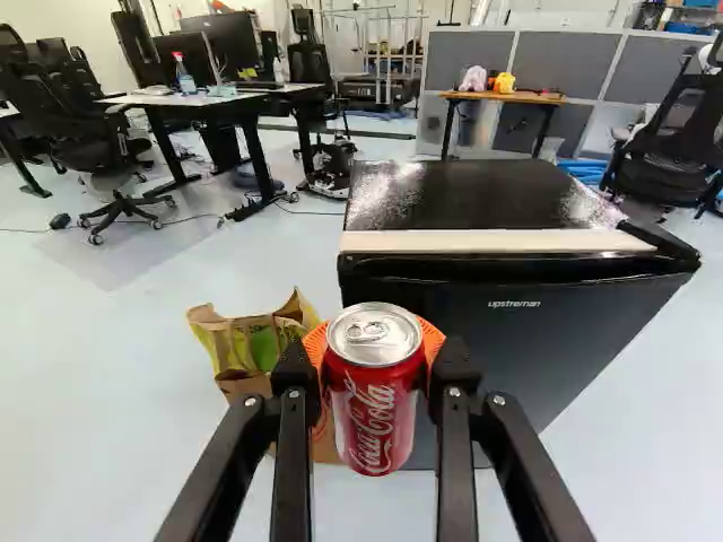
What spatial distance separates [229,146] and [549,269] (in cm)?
359.6

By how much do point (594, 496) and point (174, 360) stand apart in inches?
62.63

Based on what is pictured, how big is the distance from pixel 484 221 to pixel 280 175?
2895mm

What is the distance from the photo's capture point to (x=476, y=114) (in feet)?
9.38

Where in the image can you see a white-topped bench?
(159, 98)

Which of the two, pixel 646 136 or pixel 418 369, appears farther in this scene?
pixel 646 136

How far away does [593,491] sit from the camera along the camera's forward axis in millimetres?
797

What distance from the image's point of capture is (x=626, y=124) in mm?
2485

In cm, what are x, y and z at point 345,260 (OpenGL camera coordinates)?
(-3.6, 2.9, -34.7)

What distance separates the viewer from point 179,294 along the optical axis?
58.12 inches

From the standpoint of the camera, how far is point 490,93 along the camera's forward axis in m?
2.39

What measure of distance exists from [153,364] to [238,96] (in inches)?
58.52

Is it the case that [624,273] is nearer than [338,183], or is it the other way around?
[624,273]

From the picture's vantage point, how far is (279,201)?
2.35 meters

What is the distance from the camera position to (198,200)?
2414 millimetres

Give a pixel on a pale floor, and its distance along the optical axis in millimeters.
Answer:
[103, 419], 956 millimeters

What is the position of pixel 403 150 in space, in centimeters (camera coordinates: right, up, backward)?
(39.8, 170.2, -347.3)

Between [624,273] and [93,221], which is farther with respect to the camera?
[93,221]

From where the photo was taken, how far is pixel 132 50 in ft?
10.99

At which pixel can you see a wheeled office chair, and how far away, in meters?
[94, 134], 1.543 meters
